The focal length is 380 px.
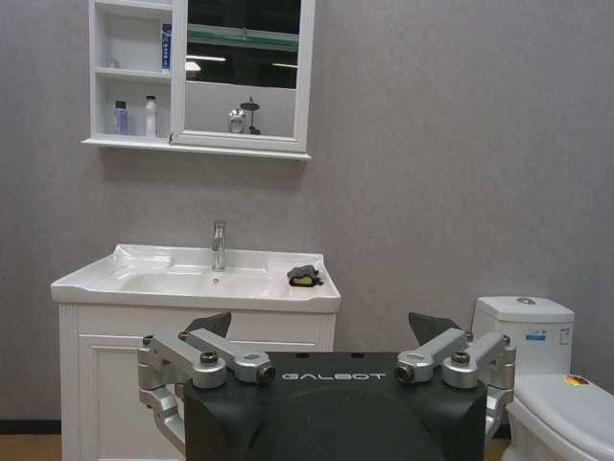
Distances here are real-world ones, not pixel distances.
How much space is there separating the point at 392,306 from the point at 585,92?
3.809 ft

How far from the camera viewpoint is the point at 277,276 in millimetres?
1403

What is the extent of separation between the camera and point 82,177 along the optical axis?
4.630 feet

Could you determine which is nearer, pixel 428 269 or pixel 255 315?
pixel 255 315

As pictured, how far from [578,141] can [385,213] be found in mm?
853

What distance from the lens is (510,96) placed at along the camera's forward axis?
4.860 feet

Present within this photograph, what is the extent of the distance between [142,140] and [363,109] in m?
0.822

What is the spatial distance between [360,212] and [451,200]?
380 mm

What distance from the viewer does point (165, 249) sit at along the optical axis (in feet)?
4.756

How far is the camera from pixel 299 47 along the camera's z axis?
1300 millimetres

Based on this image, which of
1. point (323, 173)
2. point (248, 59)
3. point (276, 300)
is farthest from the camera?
point (323, 173)

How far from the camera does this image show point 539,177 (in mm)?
1539

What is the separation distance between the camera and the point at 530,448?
4.363 feet

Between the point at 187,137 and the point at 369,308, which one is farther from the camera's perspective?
the point at 369,308

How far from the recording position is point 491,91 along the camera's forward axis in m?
1.473

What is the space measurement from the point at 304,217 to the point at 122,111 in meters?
0.765

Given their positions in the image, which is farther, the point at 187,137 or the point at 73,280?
the point at 187,137

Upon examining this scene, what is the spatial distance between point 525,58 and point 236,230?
4.340 feet

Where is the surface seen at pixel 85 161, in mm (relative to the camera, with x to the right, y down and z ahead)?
(-818, -269, 1403)

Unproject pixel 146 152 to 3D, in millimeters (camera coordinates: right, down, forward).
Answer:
(-592, -307, 1414)

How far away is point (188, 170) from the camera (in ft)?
4.708

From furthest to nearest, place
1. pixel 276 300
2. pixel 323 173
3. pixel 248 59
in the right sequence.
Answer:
pixel 323 173 > pixel 248 59 > pixel 276 300

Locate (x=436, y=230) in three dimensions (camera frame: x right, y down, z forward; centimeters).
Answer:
(54.8, -1.0, 154.5)
